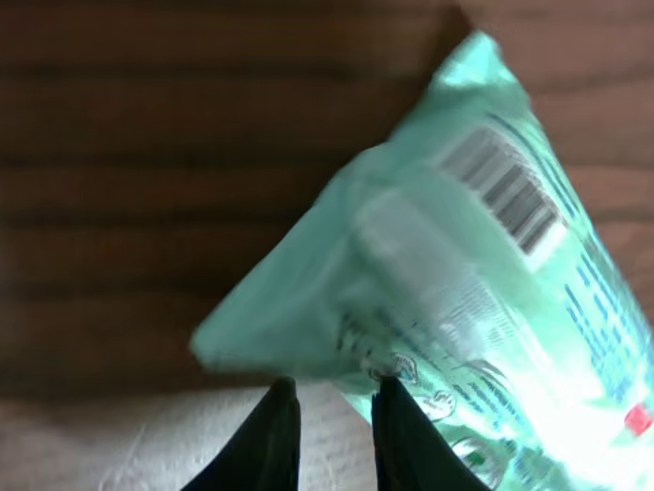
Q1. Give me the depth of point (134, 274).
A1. 8.9 cm.

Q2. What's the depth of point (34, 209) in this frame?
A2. 8.2 cm.

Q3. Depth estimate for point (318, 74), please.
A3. 9.2 cm.

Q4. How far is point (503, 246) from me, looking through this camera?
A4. 8.4 cm.

